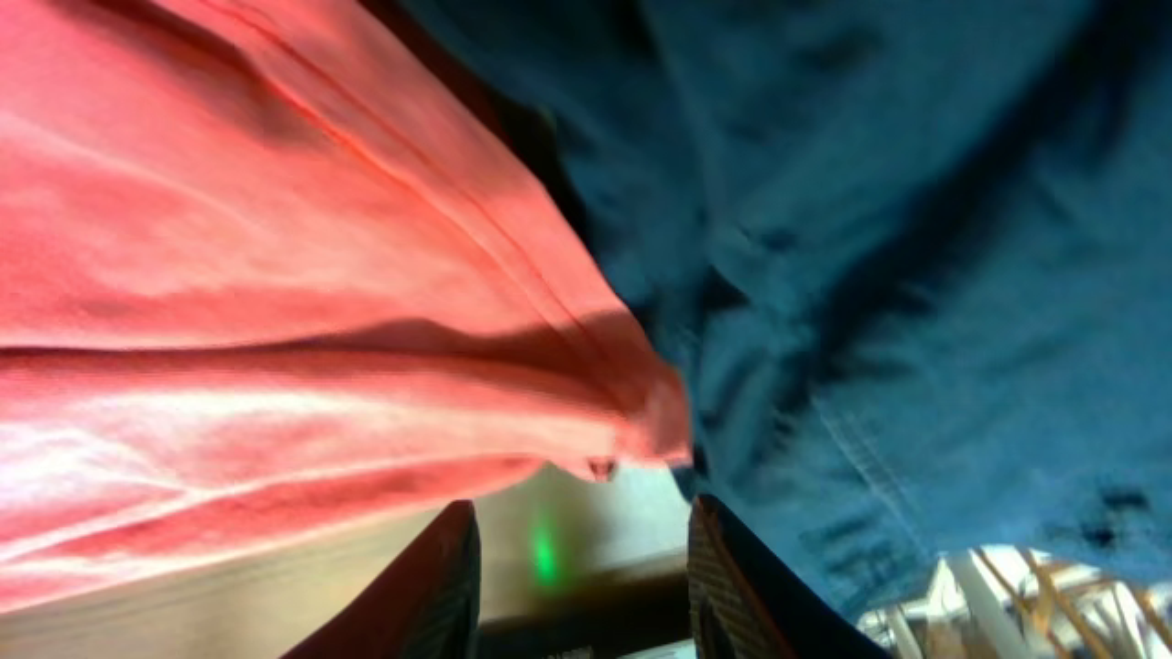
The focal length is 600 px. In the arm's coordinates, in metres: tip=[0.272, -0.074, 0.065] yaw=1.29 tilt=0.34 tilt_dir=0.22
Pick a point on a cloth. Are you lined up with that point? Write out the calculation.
Cloth: at (319, 330)
Going straight down, the gripper lands at: (539, 309)
Offset right in the image ≈ -0.052 m
Offset up in the image ≈ -0.005 m
Image right, in the arm's axes = (cos(yaw), sin(yaw)) = (cos(1.29), sin(1.29)) = (0.277, 0.961)
Image up, in the arm's axes = (-sin(yaw), cos(yaw)) = (-0.961, 0.277)
Move = offset right × image right + offset up × image up = -0.052 × (0.277, 0.961) + (-0.005) × (-0.961, 0.277) = (-0.010, -0.051) m
Target = tip + move = (0.272, -0.074) + (-0.010, -0.051) = (0.262, -0.125) m
Length of the move = √((-0.010)² + (-0.051)²) = 0.052 m
Lined up (within 0.02 m)? 0.052 ≥ 0.02, so no
